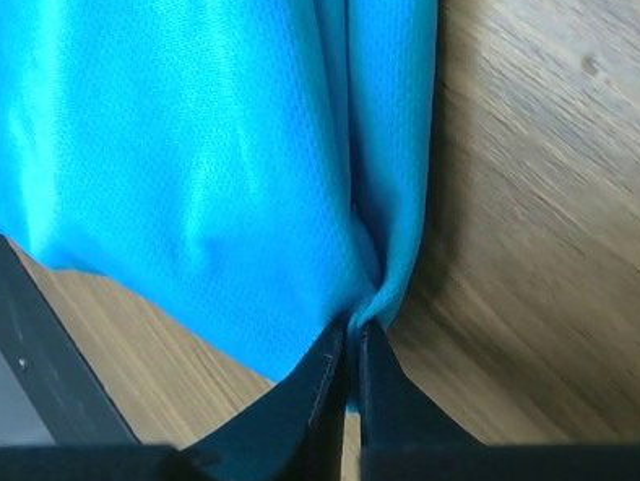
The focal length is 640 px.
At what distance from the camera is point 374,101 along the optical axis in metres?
0.128

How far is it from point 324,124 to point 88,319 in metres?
0.247

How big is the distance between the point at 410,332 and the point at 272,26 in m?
0.080

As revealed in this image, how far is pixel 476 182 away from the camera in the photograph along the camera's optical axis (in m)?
0.131

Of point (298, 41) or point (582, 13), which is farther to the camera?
point (298, 41)

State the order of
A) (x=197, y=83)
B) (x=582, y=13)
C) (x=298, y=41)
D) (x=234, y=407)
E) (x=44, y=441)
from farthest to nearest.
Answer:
(x=44, y=441)
(x=234, y=407)
(x=197, y=83)
(x=298, y=41)
(x=582, y=13)

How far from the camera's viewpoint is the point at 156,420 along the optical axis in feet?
1.024

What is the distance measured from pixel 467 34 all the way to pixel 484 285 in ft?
0.173

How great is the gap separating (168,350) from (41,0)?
0.147 m

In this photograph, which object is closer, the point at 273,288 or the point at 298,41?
the point at 298,41

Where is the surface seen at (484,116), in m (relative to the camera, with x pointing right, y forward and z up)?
(0.033, 0.125, 0.025)

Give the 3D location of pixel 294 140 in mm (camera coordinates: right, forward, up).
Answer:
(-5, 130, 20)

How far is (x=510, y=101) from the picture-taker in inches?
4.70

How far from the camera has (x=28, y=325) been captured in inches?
16.59

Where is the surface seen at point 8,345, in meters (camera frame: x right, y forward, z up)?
(-0.219, 0.469, -0.074)

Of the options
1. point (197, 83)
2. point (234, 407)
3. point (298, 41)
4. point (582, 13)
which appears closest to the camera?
point (582, 13)

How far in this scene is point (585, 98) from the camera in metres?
0.109

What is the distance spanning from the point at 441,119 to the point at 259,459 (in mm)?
84

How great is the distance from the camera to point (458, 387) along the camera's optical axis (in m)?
0.153

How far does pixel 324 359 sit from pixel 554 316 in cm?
4.8

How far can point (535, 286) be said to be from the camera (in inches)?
5.05

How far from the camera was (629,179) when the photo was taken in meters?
0.107
